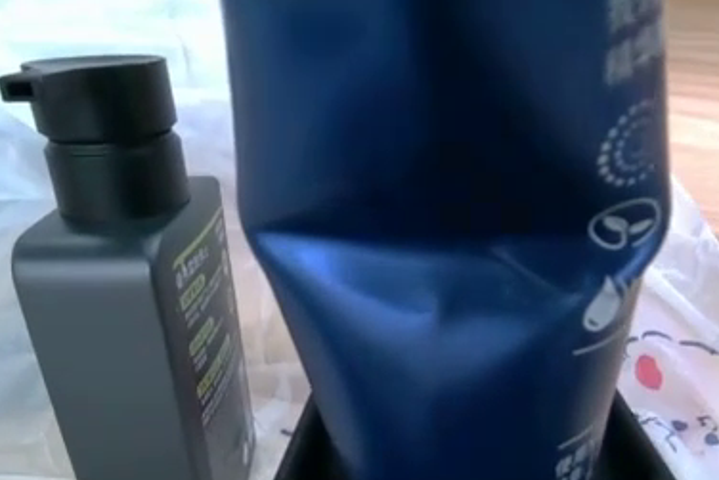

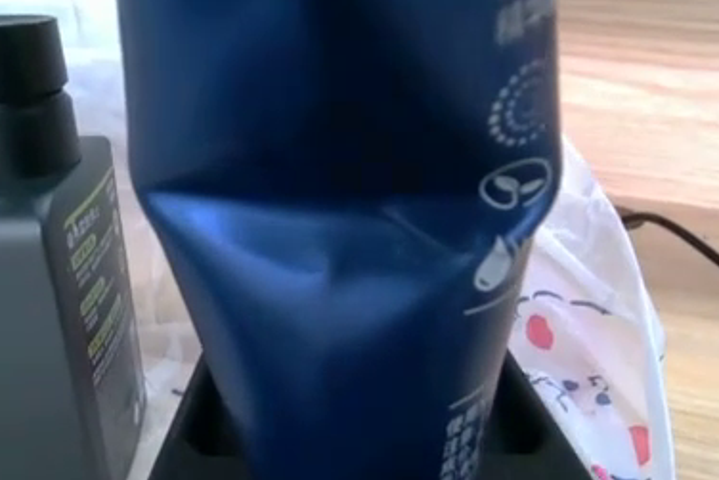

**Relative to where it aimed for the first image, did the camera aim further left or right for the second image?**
right

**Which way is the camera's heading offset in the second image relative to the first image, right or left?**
right

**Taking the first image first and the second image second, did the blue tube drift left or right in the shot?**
left

